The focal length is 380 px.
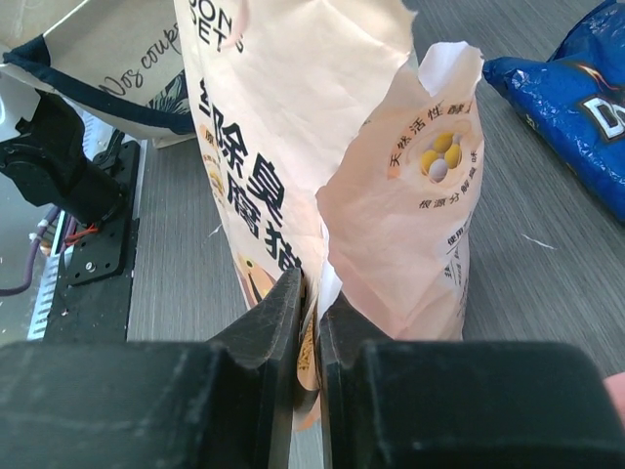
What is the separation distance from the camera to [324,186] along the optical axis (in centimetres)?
11.3

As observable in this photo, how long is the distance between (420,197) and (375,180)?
0.022 meters

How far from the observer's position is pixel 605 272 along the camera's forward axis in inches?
10.44

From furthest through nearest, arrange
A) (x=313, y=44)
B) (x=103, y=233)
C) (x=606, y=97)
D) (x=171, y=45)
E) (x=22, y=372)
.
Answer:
(x=103, y=233) > (x=171, y=45) > (x=606, y=97) > (x=313, y=44) > (x=22, y=372)

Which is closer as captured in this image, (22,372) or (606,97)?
(22,372)

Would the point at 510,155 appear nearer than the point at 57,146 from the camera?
Yes

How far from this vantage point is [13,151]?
33.8cm

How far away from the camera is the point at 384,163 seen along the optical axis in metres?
0.123

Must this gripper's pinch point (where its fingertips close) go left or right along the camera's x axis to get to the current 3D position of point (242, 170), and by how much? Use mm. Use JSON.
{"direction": "left", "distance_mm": 26}

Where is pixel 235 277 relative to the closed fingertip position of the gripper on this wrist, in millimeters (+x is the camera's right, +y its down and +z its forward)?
(-71, 23, 212)

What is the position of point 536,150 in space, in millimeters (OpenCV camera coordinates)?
(192, -72, 327)

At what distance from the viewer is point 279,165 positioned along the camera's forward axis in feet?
0.430

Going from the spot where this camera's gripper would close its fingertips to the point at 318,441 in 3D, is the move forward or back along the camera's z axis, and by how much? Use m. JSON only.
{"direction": "forward", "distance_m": 0.122}

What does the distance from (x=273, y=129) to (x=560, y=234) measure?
25.8 centimetres

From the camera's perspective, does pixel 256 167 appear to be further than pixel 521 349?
Yes

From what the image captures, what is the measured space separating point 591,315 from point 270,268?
22.7cm

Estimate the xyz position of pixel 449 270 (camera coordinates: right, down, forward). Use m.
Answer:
(0.062, 0.016, 0.174)

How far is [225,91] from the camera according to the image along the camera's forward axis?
14.1 cm

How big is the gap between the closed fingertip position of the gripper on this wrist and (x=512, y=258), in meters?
0.208

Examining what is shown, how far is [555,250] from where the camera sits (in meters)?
0.283

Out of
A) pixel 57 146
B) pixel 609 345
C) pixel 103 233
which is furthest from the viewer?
pixel 103 233

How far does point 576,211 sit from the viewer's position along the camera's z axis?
29.1 cm

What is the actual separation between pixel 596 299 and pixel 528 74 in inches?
6.89

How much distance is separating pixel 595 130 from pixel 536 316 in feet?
0.456

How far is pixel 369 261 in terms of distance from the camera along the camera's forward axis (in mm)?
139

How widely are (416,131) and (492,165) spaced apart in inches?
9.68

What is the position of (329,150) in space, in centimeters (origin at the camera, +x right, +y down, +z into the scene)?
(0.5, -2.4, 11.3)
